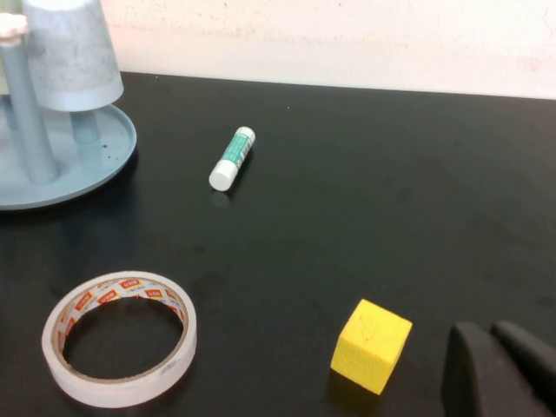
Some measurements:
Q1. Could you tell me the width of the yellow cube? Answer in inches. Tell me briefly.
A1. The span of the yellow cube from edge to edge is 1.5 in.

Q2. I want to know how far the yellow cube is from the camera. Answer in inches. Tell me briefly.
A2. Looking through the camera, the yellow cube is about 13.1 in away.

